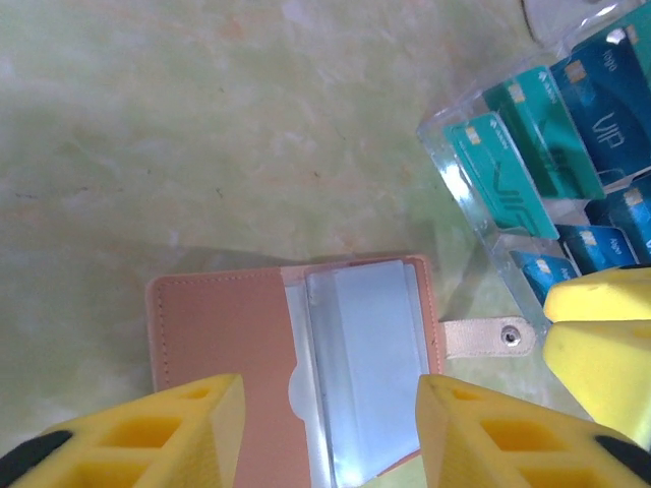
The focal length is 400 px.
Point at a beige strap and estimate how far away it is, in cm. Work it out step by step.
Position in the image: (500, 336)
Opposite edges: (446, 340), (535, 334)
Size in pixels = √((535 − 446)² + (340 − 334)²) = 89 px
Real size ≈ 4.9 cm
Depth = focal length × real size / size in pixels = 400 × 4.9 / 89 = 22.0 cm
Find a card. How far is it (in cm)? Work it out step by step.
Position in the image: (486, 151)
Opposite edges: (470, 121), (529, 233)
Size in pixels = √((529 − 470)² + (233 − 121)²) = 127 px
Real size ≈ 8.1 cm
Depth = focal length × real size / size in pixels = 400 × 8.1 / 127 = 25.5 cm
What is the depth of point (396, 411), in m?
0.199
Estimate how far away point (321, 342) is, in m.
0.183
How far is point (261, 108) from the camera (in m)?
0.191
